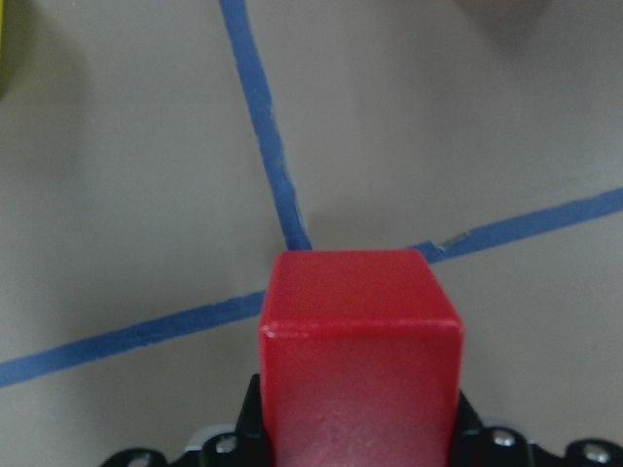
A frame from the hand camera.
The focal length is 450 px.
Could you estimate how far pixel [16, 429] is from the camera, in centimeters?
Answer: 18.9 centimeters
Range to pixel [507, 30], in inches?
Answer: 7.0 inches
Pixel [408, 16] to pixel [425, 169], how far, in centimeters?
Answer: 6.0 centimeters
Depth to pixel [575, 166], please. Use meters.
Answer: 0.187 meters
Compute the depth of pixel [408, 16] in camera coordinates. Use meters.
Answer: 0.175 meters
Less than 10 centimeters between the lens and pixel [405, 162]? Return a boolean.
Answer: false
